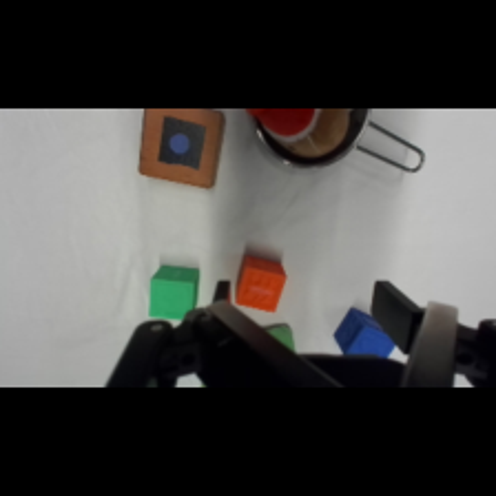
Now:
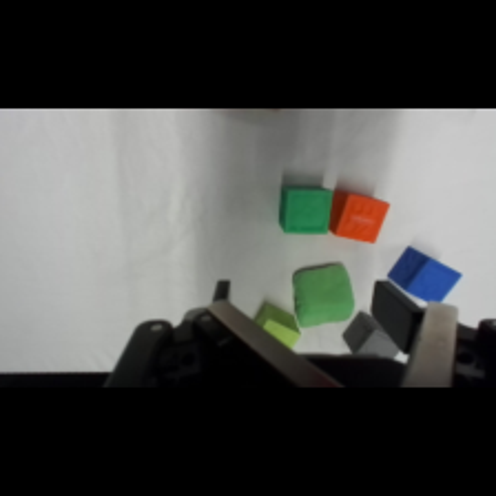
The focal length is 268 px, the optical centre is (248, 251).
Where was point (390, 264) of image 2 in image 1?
[336, 324]
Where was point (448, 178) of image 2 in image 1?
[382, 244]
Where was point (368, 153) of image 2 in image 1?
[302, 225]
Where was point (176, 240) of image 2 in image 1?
[125, 307]
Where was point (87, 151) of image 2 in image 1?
[37, 231]
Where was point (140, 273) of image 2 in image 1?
[93, 337]
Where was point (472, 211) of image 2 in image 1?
[410, 273]
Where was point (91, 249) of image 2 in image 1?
[46, 316]
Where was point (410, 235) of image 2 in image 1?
[352, 297]
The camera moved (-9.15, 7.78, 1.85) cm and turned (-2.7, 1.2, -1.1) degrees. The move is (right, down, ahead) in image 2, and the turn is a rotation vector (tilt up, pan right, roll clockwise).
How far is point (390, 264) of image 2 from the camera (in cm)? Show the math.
Match in image 1: (336, 324)
Lens distortion: small
With the camera's turn undone = (336, 324) rotated by (2.7, -1.2, 1.1) degrees = (328, 312)
Shift in x = 328 - 390 = -62 px
Pixels from centre = 328 - 248 = 80 px
Depth = (focal length * move right - pixels from centre * move ahead) / shift = (268 * (-9.15) - 80 * 1.85) / (-62) = (-2452.2 - 148) / (-62) = -2600.2 / (-62) = 41.9 cm
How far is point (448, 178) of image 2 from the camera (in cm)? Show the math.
Match in image 1: (382, 244)
Lens distortion: small
With the camera's turn undone = (382, 244) rotated by (2.7, -1.2, 1.1) degrees = (376, 234)
Shift in x = 376 - 448 = -72 px
Pixels from centre = 376 - 248 = 128 px
Depth = (focal length * move right - pixels from centre * move ahead) / shift = (268 * (-9.15) - 128 * 1.85) / (-72) = (-2452.2 - 236.8) / (-72) = -2689 / (-72) = 37.3 cm
